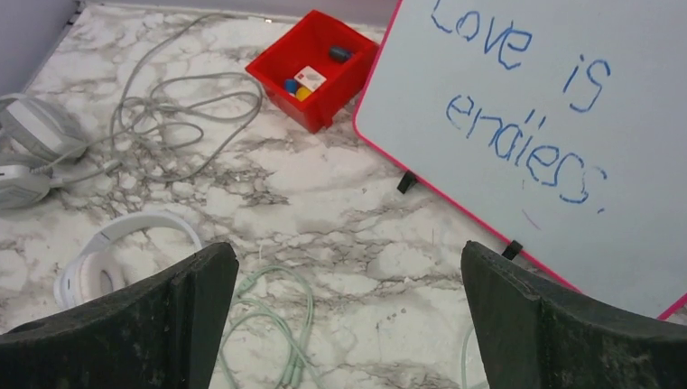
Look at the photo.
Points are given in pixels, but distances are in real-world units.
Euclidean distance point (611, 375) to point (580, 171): 0.385 metres
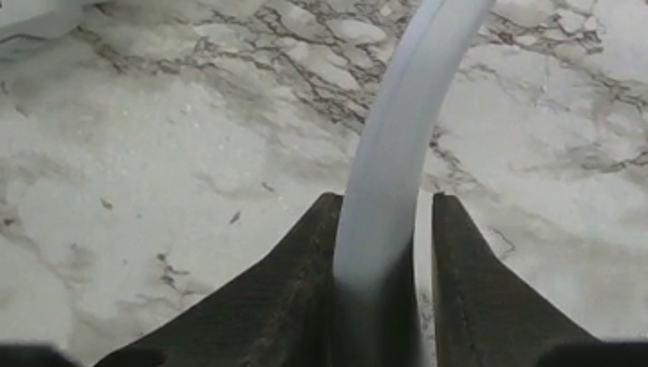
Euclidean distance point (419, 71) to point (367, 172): 0.016 metres
